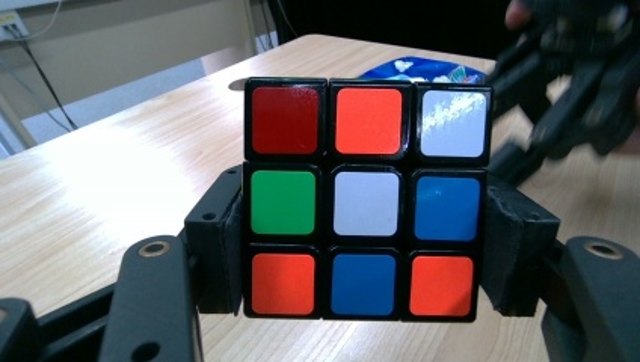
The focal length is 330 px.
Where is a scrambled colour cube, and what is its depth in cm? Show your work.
Pixel: (366, 202)
Edges: (243, 196), (483, 203)
Size in the image = √((483 - 243)² + (203 - 196)²) = 240 px
Actual size ≈ 5.8 cm
Distance from the camera = focal length · actual size / size in the image = 330 · 5.8 / 240 = 8.0 cm
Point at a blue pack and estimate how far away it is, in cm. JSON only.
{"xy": [423, 71], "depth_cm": 34.4}
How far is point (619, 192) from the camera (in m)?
0.25
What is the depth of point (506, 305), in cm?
7.5
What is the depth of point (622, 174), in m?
0.27
